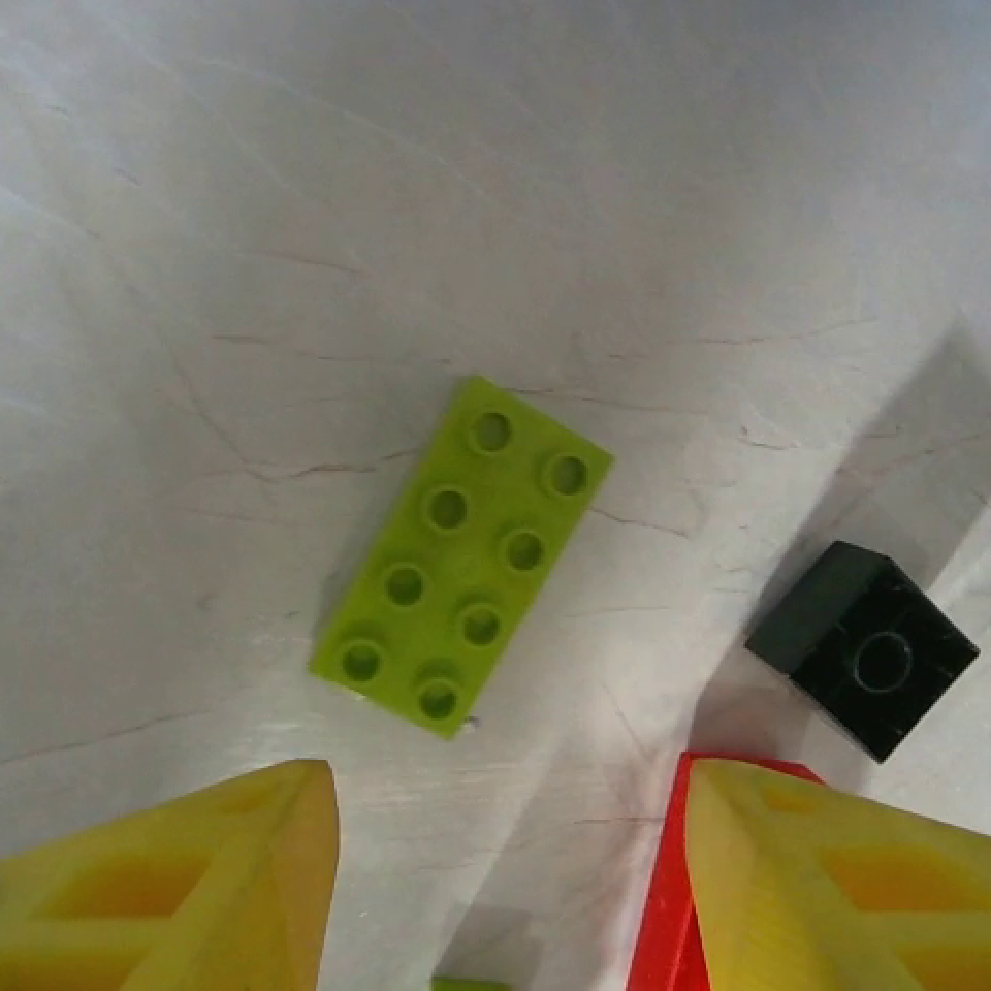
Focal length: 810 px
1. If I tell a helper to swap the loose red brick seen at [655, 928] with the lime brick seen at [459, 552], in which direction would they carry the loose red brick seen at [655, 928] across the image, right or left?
left
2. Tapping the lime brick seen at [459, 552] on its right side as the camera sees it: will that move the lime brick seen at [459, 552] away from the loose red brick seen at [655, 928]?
yes
